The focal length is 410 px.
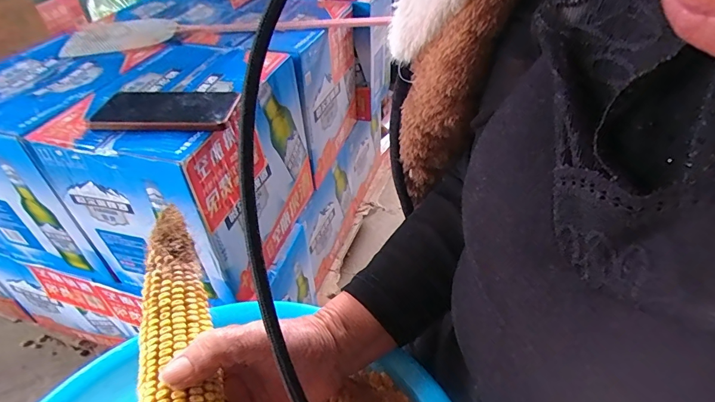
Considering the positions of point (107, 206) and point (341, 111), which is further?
point (341, 111)

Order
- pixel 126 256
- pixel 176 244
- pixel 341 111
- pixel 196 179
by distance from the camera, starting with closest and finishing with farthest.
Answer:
pixel 176 244
pixel 196 179
pixel 126 256
pixel 341 111

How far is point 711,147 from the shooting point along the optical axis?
133 mm

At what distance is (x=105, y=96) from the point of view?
53.7 centimetres

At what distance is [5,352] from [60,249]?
1.864 feet

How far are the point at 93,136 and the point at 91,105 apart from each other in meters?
0.09

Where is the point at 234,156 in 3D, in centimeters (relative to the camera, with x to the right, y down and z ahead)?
(-15.4, -5.6, 51.9)

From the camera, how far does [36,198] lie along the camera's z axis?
0.54 meters

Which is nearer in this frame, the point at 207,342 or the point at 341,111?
the point at 207,342

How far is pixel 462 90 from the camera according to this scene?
0.27 metres

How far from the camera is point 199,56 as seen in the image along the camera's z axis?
60.8 cm

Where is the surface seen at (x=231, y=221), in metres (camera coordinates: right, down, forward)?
(-0.161, 0.026, 0.531)

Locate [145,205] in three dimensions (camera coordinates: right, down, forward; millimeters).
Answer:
(-249, 5, 490)

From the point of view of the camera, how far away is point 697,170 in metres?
0.14

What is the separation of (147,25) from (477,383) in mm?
737

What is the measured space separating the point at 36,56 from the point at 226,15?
308mm

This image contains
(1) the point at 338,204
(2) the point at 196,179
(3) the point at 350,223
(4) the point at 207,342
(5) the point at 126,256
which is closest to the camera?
(4) the point at 207,342

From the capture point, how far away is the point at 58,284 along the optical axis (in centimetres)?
70.0

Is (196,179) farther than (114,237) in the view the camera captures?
No

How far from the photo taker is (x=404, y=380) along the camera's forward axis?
31.9cm

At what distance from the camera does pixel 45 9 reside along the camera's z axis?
1.86 meters

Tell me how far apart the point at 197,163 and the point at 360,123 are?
0.61 m

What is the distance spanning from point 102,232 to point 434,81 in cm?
49.3
